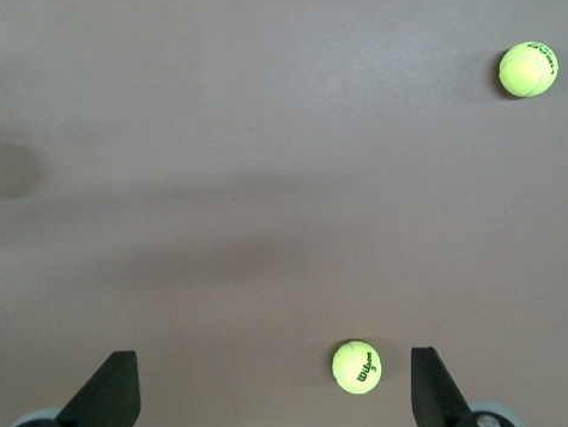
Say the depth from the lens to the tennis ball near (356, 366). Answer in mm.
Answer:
Close to 626 mm.
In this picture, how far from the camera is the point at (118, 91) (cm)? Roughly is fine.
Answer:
About 62 cm.
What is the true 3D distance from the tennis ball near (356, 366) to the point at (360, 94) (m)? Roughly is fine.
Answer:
They're about 0.36 m apart.
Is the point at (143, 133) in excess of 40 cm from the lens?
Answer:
yes
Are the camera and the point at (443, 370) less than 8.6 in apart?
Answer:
yes
